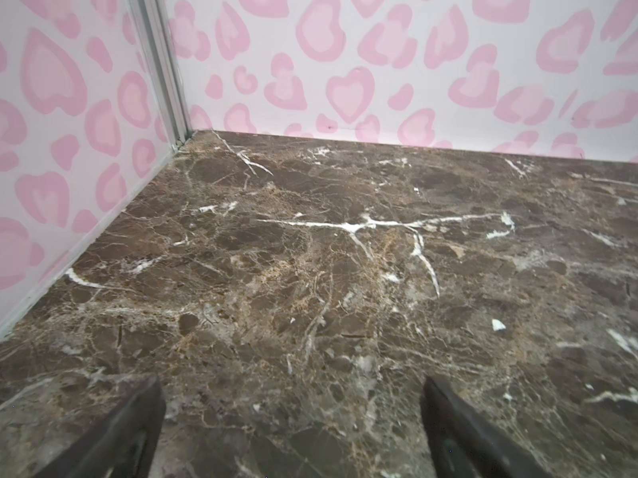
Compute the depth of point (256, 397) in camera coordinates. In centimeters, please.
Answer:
17 centimeters
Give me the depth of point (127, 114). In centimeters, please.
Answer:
36 centimeters
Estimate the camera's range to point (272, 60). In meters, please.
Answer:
0.40 meters
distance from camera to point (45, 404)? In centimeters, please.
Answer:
15 centimeters
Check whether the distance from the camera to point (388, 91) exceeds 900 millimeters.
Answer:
no
